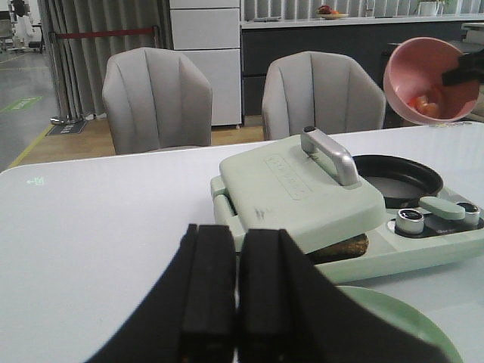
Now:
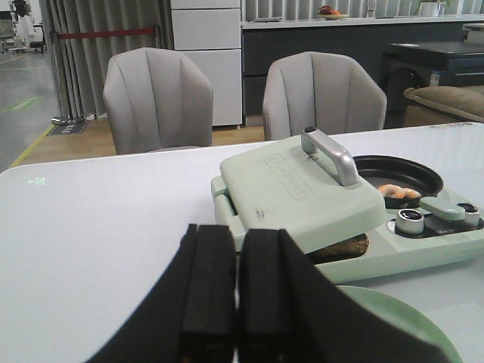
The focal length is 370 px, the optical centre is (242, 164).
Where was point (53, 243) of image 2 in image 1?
[52, 244]
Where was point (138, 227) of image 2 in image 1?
[137, 227]
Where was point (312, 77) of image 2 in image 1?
[311, 77]
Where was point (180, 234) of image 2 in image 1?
[180, 234]
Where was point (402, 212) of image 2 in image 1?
[402, 212]
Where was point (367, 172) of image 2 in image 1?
[367, 171]
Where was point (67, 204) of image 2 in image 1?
[66, 204]
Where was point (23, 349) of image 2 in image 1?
[22, 350]
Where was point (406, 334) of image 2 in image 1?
on the gripper
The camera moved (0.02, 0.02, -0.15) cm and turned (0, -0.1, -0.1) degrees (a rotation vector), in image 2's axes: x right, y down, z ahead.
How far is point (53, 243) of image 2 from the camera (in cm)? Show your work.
Match in image 1: (52, 244)
Lens distortion: small
Without the rotation = (52, 244) rotated by (0, 0.1, 0.1) degrees = (53, 244)
Parallax in y = 244 - 243 = 1 px, too small to triangulate
Depth: about 58.0 cm
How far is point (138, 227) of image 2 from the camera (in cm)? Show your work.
Match in image 1: (137, 227)
Lens distortion: small
Without the rotation = (137, 227) rotated by (0, 0.1, 0.1) degrees = (138, 227)
Parallax in x = 138 - 138 = 0 px, too small to triangulate
Depth: about 61.8 cm
